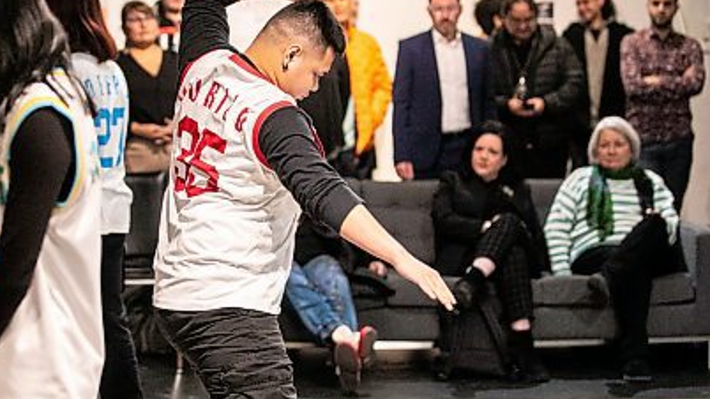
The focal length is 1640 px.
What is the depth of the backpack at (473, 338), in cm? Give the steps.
Edges: (487, 287), (487, 377)
Real span ≈ 32.9 cm
Apparent span = 377 - 287 = 90 px
Depth = focal length × real span / apparent span = 1640 × 32.9 / 90 = 599.5 cm
